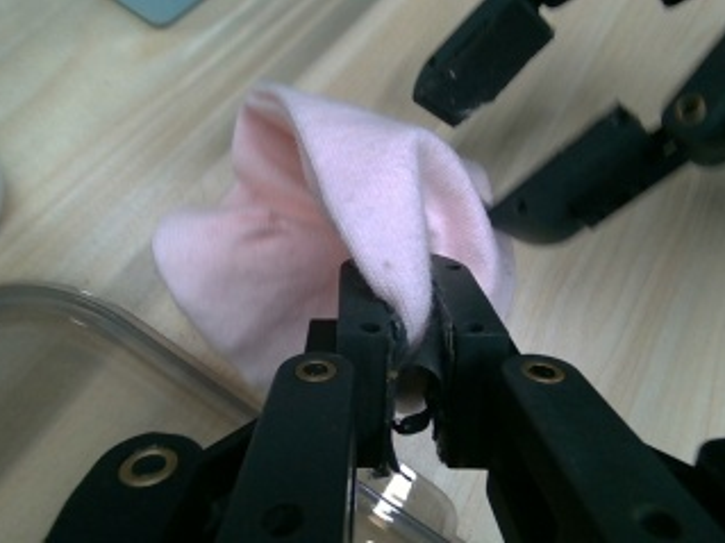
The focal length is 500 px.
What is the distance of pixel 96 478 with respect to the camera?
0.182 ft

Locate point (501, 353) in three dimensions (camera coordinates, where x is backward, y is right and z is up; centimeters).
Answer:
(-7.7, 2.2, -1.3)

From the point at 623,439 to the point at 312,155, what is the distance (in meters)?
0.07

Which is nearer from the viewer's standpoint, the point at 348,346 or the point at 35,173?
the point at 348,346

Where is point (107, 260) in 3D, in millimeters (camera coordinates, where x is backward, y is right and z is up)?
(-137, -71, 3)

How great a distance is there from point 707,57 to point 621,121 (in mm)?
20

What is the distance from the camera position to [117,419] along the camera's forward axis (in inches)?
4.86

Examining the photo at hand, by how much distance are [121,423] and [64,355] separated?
2.3 cm

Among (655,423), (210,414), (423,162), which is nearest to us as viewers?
(423,162)

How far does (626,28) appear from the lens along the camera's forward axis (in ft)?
0.78

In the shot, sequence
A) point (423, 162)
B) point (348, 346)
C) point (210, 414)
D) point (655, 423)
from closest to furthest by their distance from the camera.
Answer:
point (348, 346)
point (423, 162)
point (210, 414)
point (655, 423)

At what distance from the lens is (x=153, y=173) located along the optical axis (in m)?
0.15

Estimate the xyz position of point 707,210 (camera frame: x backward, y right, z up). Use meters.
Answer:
(-0.206, 0.144, 0.026)

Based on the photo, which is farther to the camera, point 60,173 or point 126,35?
point 126,35

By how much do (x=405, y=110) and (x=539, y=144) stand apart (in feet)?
0.18

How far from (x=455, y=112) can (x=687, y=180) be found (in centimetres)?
12.3

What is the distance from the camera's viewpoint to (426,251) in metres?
0.10

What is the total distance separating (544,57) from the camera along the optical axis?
8.42 inches

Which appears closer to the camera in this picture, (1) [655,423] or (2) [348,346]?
(2) [348,346]

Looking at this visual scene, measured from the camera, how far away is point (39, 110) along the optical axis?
0.15 meters

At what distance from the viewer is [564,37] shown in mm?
223

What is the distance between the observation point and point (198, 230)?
126 millimetres

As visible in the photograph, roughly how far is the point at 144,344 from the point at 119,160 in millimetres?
58
